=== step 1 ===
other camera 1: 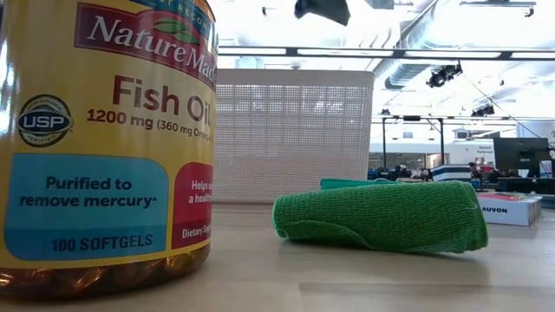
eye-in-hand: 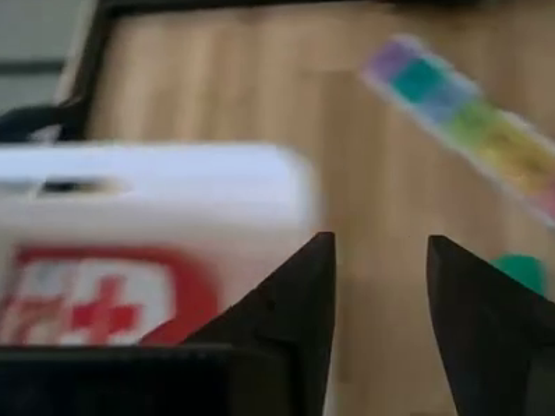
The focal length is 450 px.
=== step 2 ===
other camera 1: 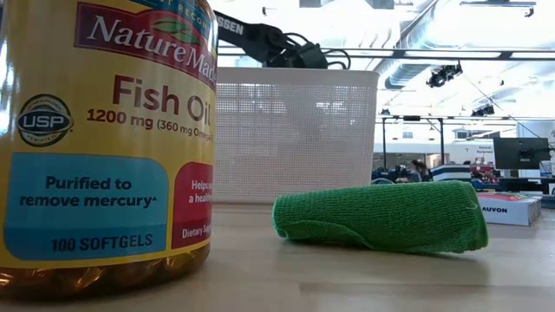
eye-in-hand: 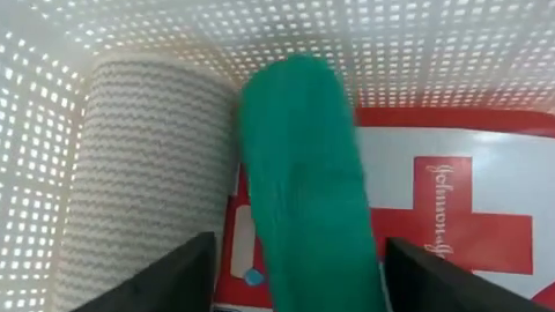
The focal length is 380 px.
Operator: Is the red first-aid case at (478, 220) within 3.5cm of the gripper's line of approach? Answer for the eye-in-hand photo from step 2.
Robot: Nope.
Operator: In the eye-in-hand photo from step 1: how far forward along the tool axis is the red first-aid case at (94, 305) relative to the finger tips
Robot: About 16.1cm.
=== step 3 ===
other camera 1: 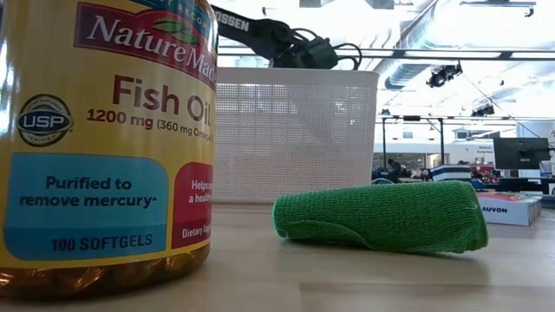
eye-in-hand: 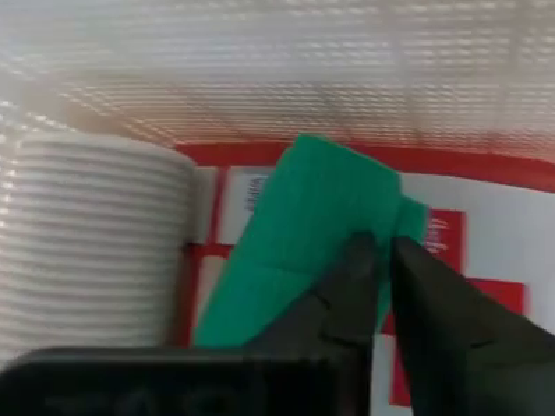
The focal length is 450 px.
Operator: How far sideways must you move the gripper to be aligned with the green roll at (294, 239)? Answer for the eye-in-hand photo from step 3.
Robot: 2.1cm left.
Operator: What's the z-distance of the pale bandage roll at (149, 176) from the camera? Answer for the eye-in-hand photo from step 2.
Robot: About 11.7cm.
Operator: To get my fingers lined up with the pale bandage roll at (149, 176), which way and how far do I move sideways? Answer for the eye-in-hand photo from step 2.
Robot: 4.8cm left.
